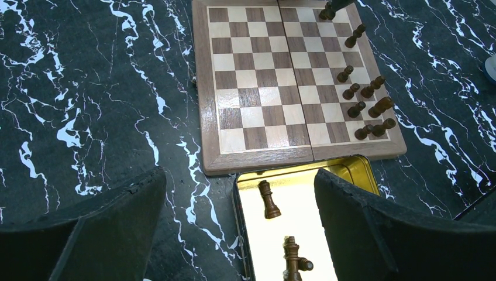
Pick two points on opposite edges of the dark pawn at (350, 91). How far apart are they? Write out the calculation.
Real span ≈ 2.7 cm
Edge pixels: (344, 98), (358, 84)
Span in pixels = √((358 - 344)² + (98 - 84)²) = 20 px
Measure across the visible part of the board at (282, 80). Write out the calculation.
Real span ≈ 28.4 cm
Edge pixels: (197, 87), (379, 74)
Span in pixels = √((379 - 197)² + (87 - 74)²) = 182 px
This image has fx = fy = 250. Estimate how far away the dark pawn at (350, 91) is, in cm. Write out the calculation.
Distance from the camera = focal length · real span / span in pixels = 250 · 2.7 / 20 = 33.8 cm
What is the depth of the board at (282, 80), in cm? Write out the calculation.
Distance from the camera = focal length · real span / span in pixels = 250 · 28.4 / 182 = 39.0 cm
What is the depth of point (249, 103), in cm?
35.1
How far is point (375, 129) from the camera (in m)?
0.35
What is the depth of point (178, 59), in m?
0.39
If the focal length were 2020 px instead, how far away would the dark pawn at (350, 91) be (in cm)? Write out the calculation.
Distance from the camera = focal length · real span / span in pixels = 2020 · 2.7 / 20 = 272.7 cm
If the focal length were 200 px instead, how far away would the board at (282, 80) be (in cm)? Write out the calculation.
Distance from the camera = focal length · real span / span in pixels = 200 · 28.4 / 182 = 31.2 cm
